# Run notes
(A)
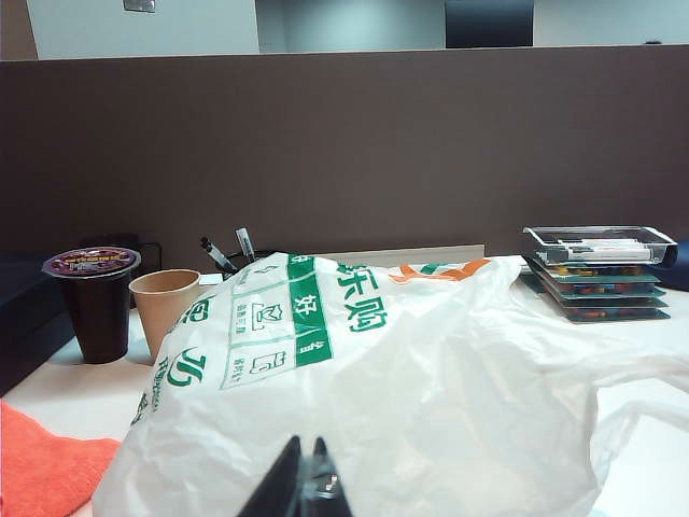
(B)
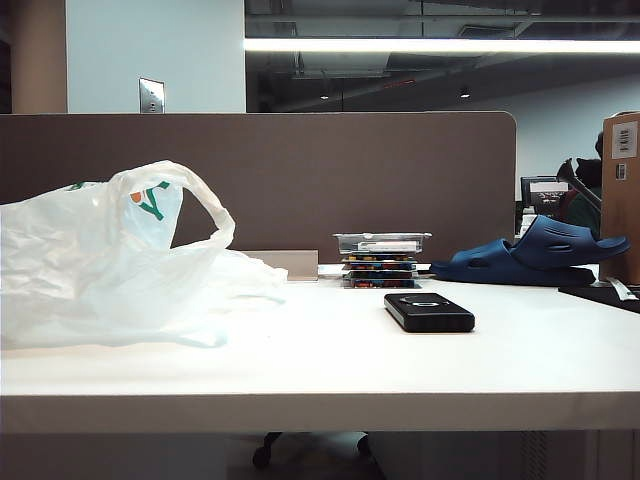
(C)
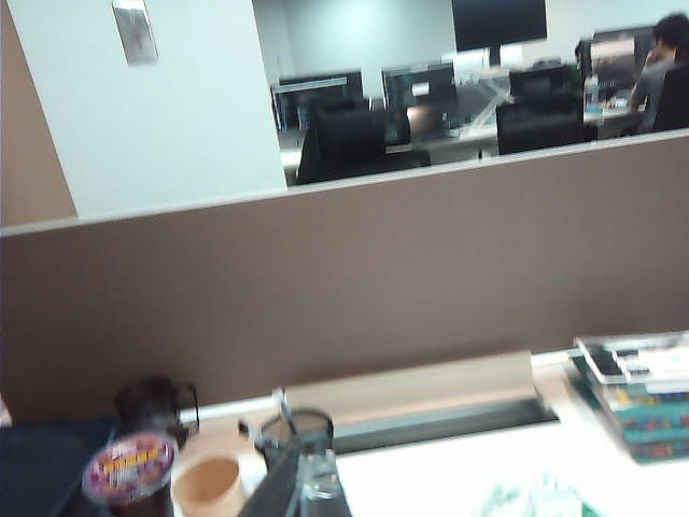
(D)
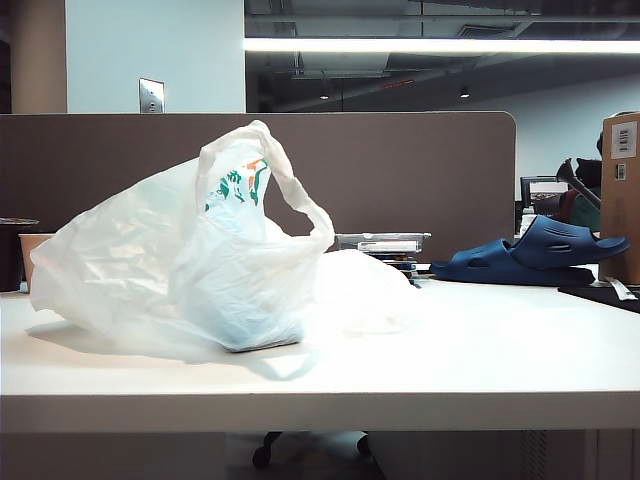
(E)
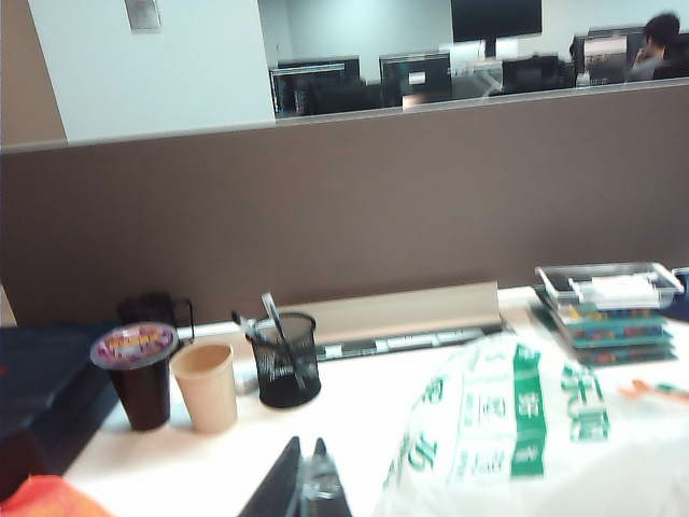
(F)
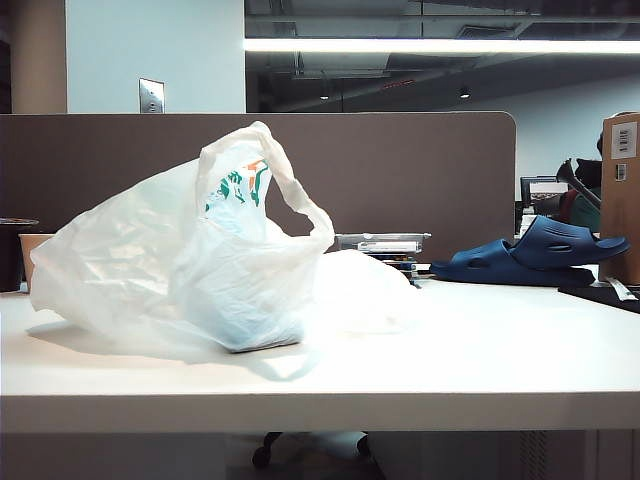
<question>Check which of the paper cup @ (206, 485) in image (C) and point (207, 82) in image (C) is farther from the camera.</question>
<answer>point (207, 82) in image (C)</answer>
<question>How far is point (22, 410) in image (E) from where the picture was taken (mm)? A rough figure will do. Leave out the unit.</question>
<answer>518</answer>
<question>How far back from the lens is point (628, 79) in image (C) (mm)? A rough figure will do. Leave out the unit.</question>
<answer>4034</answer>
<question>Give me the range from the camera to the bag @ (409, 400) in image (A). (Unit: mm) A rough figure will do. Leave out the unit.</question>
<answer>276</answer>
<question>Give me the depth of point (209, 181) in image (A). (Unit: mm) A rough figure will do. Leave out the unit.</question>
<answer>731</answer>
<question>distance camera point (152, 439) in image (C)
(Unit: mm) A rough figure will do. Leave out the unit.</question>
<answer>552</answer>
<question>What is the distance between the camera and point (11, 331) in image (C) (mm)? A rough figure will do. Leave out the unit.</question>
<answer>679</answer>
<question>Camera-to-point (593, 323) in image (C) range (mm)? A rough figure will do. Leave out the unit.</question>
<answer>757</answer>
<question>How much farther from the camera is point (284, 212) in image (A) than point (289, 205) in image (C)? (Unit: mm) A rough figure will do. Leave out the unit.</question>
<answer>112</answer>
